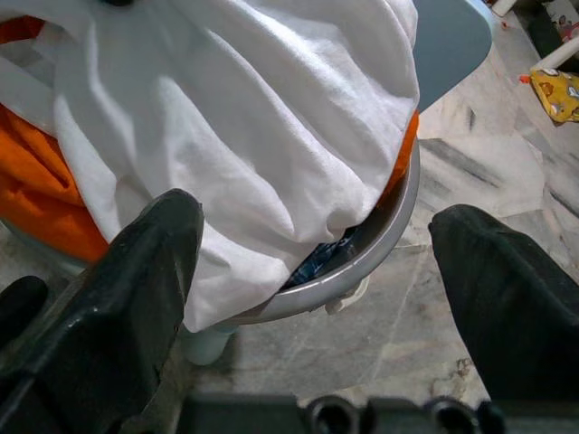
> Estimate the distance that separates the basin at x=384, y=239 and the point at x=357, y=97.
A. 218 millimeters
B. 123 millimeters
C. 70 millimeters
B.
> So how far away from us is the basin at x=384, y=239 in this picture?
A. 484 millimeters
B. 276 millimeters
B.
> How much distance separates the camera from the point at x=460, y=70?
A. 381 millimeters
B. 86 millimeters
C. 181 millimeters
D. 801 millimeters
A.
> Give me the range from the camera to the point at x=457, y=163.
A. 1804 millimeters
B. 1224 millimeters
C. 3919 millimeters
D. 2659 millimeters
B.
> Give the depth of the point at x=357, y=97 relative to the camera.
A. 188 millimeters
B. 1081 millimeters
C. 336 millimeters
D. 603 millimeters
A.
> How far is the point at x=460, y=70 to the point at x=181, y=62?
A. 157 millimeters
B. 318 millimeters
B.
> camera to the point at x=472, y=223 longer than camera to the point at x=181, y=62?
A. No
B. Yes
A.
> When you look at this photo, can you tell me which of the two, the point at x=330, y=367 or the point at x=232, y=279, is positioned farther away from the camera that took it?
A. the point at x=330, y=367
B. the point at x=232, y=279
A.
